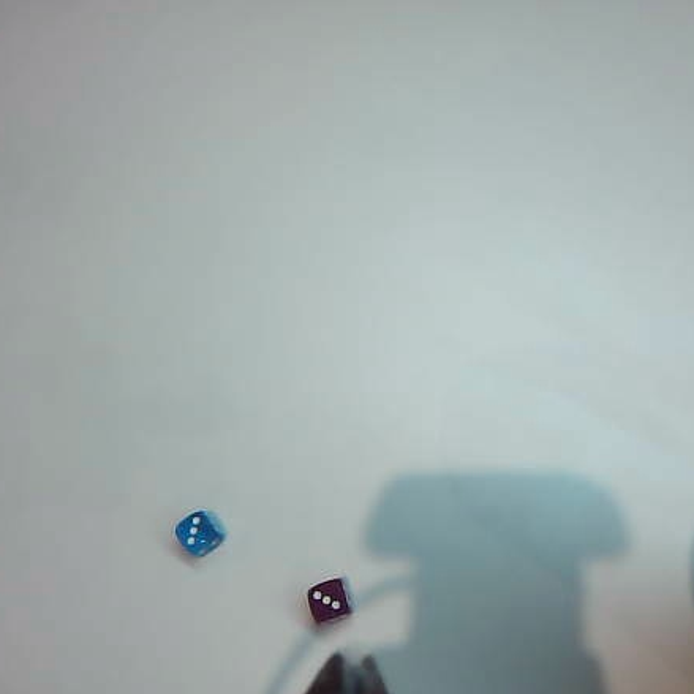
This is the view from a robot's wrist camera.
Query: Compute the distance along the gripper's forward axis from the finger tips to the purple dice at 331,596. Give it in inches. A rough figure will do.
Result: about 4 inches
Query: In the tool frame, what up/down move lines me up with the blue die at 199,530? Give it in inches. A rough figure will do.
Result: down: 4 inches
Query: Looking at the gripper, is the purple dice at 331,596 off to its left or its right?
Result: left
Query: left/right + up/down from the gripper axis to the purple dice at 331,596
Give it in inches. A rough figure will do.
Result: left: 1 inch and down: 4 inches
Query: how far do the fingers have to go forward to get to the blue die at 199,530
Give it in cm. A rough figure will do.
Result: about 12 centimetres
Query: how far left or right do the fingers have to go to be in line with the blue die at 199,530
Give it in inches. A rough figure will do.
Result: left: 3 inches
